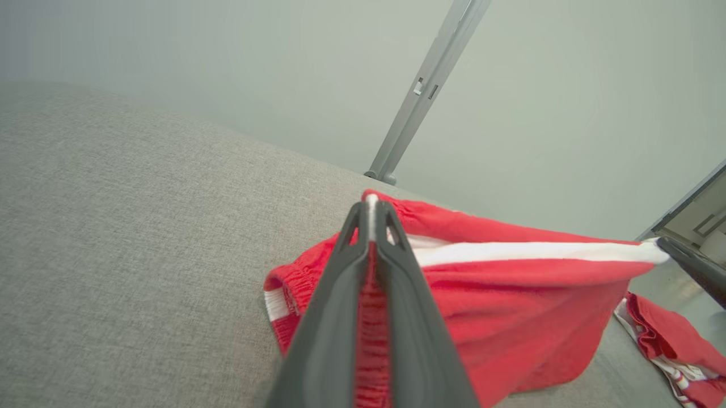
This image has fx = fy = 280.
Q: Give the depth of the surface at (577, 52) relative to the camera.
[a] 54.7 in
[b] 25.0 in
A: b
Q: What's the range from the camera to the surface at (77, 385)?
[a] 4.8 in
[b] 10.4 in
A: a
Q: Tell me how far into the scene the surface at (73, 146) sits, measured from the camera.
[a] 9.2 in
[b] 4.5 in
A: a
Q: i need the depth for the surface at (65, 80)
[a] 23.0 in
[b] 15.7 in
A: a
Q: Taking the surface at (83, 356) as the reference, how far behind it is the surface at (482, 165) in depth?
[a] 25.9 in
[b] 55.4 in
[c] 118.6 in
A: a
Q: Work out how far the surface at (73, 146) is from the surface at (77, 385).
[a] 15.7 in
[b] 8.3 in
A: b
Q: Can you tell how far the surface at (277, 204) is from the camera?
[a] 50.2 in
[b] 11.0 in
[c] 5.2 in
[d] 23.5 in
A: b
